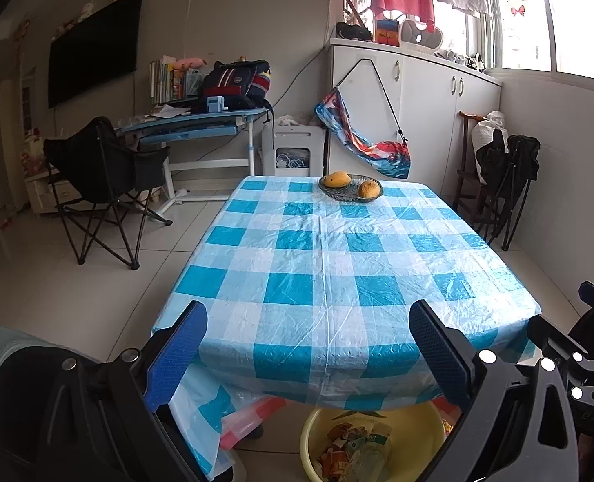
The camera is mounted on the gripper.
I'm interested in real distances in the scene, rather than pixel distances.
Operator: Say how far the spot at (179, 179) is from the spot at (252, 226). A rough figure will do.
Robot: 154 cm
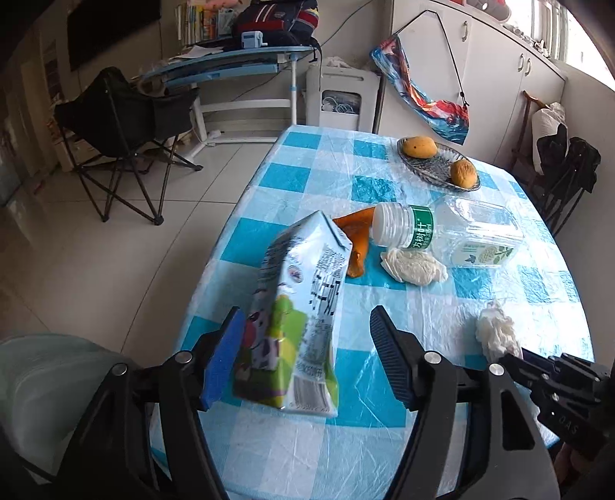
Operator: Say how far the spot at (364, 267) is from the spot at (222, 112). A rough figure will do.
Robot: 156 cm
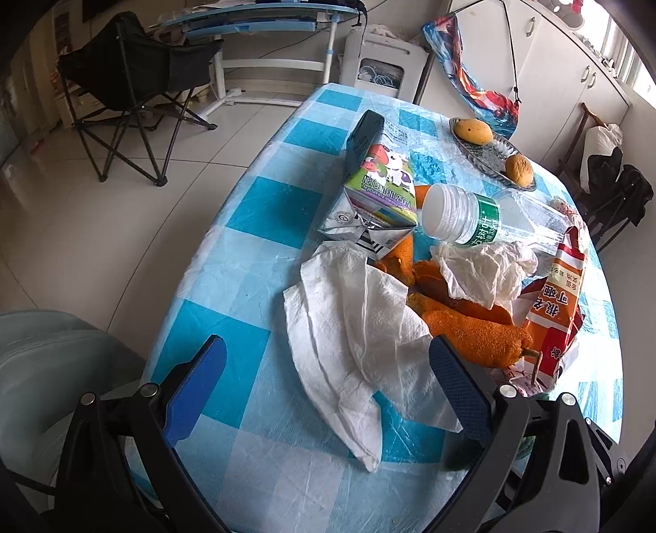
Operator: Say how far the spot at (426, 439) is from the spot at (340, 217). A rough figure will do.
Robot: 13 cm
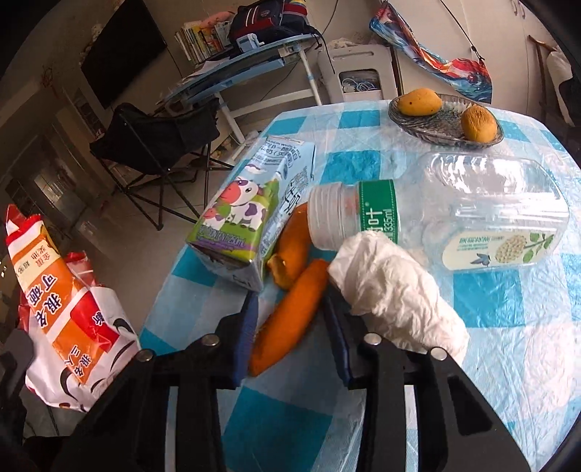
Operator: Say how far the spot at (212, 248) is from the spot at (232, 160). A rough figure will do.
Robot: 132 cm
